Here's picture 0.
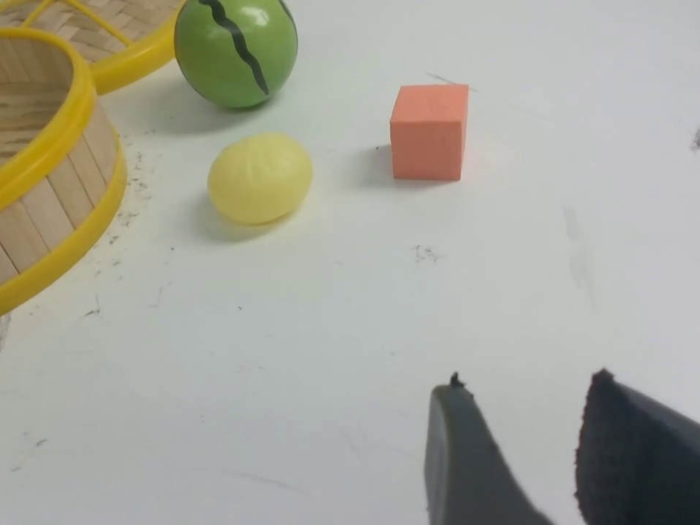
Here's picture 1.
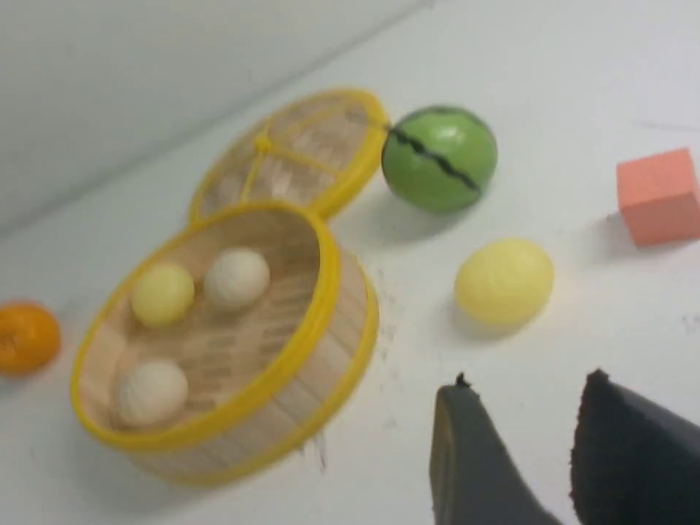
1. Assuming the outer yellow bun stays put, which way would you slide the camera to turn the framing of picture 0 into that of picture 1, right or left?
left
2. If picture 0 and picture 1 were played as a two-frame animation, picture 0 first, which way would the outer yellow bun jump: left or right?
right
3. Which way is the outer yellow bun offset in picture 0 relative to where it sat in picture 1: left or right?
left
